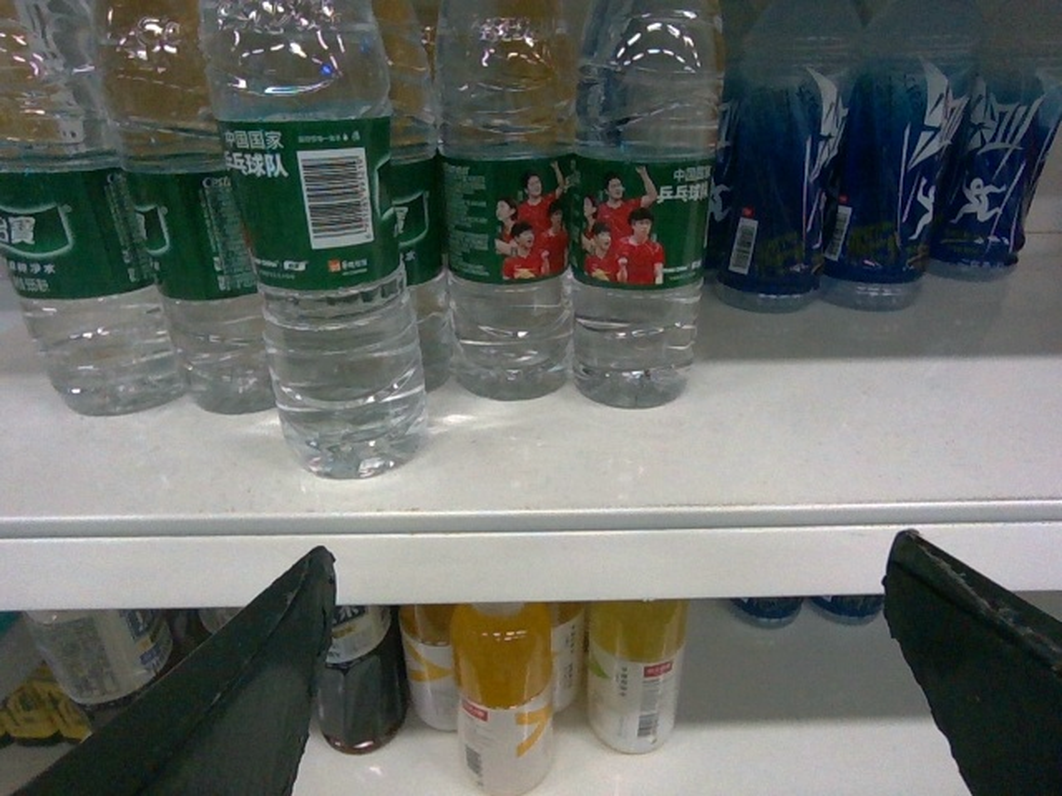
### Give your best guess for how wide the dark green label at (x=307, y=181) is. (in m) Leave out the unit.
0.048

